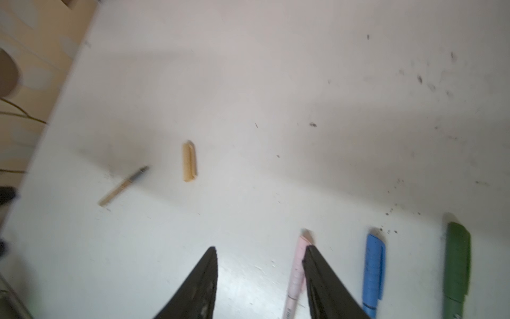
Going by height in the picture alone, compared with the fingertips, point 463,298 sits lower.
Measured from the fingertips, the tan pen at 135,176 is 31 cm away.
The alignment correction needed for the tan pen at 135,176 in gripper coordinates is 22 cm left and 8 cm down.
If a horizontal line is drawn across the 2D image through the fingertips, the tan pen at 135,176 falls above it.
